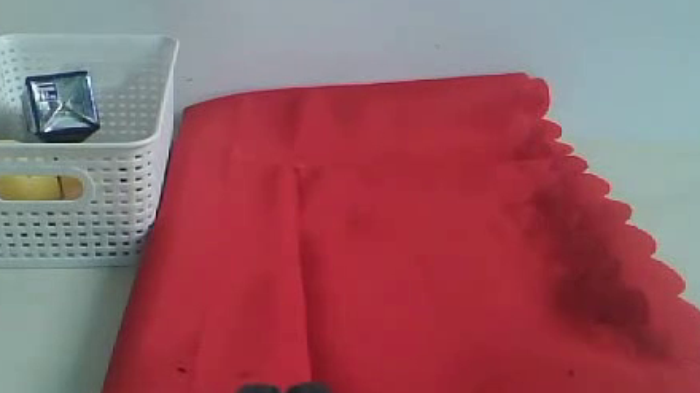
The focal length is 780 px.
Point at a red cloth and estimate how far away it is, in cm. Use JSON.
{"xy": [403, 245], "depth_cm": 50.3}
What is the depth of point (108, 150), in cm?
45.3
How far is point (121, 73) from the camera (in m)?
0.643
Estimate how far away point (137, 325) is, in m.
0.409
